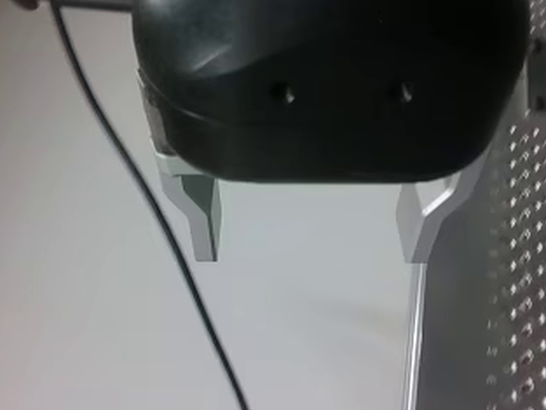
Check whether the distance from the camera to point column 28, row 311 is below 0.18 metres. no
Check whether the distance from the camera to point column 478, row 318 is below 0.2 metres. no
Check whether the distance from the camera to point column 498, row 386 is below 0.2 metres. no
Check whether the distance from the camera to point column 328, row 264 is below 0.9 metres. yes
